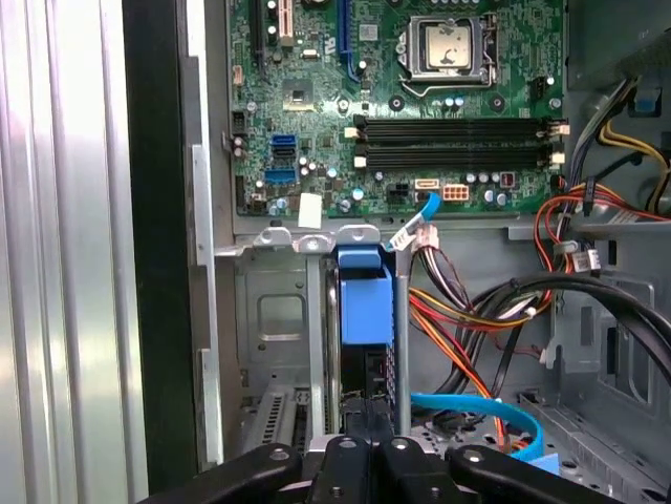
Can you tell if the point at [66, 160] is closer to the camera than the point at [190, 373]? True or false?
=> false
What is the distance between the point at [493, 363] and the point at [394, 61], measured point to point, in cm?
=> Somewhere around 24.3 cm.
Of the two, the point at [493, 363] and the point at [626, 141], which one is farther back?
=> Farther: the point at [493, 363]
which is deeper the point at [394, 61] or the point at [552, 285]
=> the point at [394, 61]
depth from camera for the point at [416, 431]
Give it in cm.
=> About 26.7 cm from the camera.
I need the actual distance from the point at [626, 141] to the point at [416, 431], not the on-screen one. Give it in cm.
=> About 23.2 cm apart.
